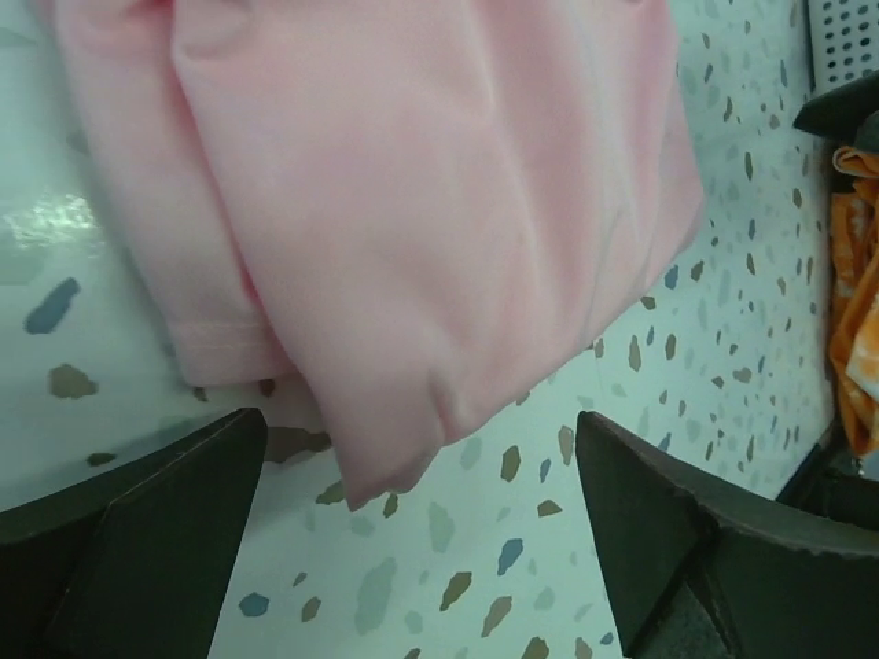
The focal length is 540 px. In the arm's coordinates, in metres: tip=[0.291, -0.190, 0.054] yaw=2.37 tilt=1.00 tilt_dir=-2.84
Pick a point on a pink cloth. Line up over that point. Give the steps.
Pink cloth: at (404, 199)
Spot straight below the gripper: (400, 417)
Error right in the image ≈ 0.004 m
Error up in the image ≈ 0.066 m
Image right, in the arm's axes = (cos(yaw), sin(yaw)) = (cos(2.37), sin(2.37)) = (-0.717, 0.697)
Image up, in the arm's axes = (-sin(yaw), cos(yaw)) = (-0.697, -0.717)
Move = error right × image right + error up × image up = 0.004 × (-0.717, 0.697) + 0.066 × (-0.697, -0.717) = (-0.049, -0.045) m
Goal = tip + move = (0.291, -0.190) + (-0.049, -0.045) = (0.242, -0.235) m
Distance to move = √((-0.049)² + (-0.045)²) = 0.067 m
Already lined up (within 0.02 m)? 0.067 ≥ 0.02, so no
